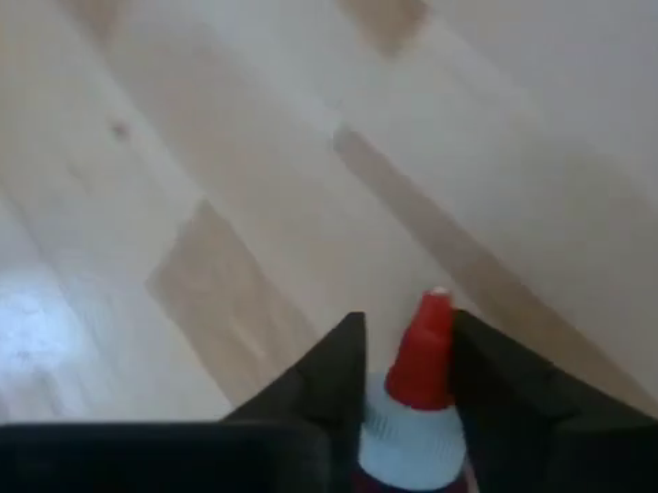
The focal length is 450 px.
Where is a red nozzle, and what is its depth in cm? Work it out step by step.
Location: (425, 348)
Edges: (419, 408), (421, 297)
Size in the image = sqrt((421 - 419)**2 + (408 - 297)**2) = 111 px
True size ~ 2.4 cm
Depth = focal length * true size / size in the image = 450 * 2.4 / 111 = 9.7 cm
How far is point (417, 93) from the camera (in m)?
0.114
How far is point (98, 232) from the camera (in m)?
0.177
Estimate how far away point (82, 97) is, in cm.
17.2
